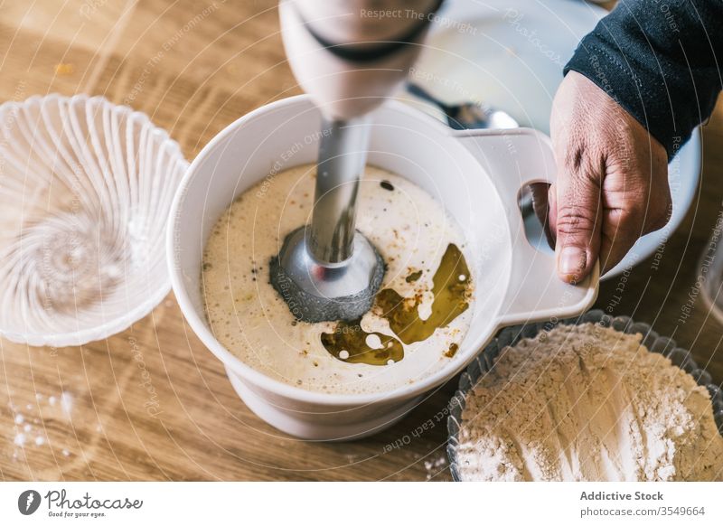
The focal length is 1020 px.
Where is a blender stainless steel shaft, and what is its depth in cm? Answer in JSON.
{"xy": [331, 237], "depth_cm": 57.8}
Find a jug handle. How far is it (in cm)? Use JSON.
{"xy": [528, 260], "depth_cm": 57.8}
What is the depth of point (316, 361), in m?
0.577
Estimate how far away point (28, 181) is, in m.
0.673
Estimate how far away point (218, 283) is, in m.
0.586
